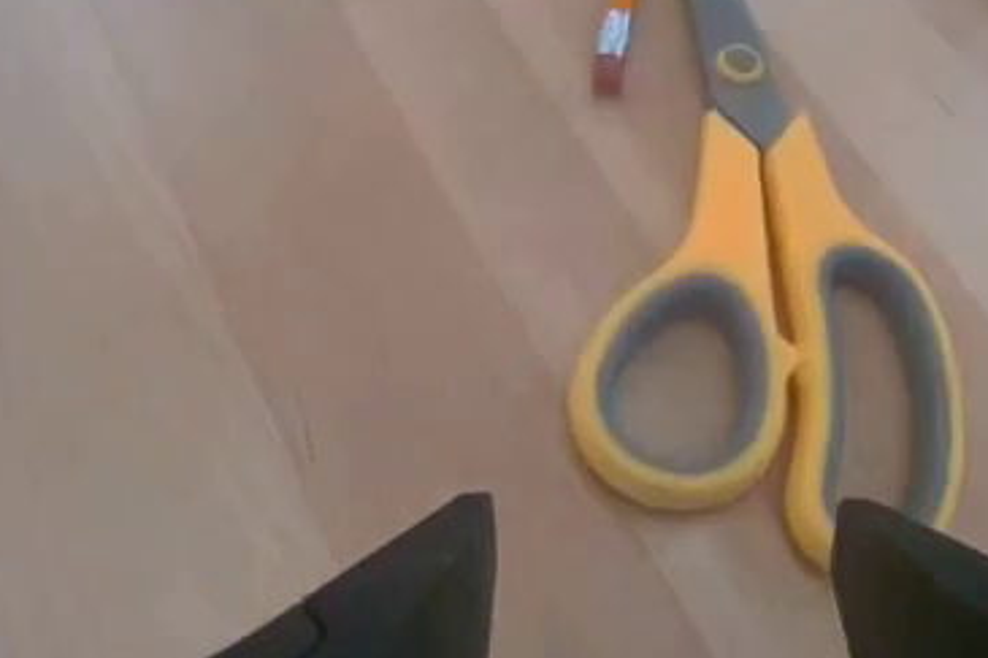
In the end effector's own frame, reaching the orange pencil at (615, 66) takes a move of 0.5 centimeters to the left, 5.8 centimeters up and 11.2 centimeters forward.
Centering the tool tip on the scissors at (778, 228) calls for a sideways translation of 2.8 centimeters to the right.
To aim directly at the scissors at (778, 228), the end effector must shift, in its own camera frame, up.
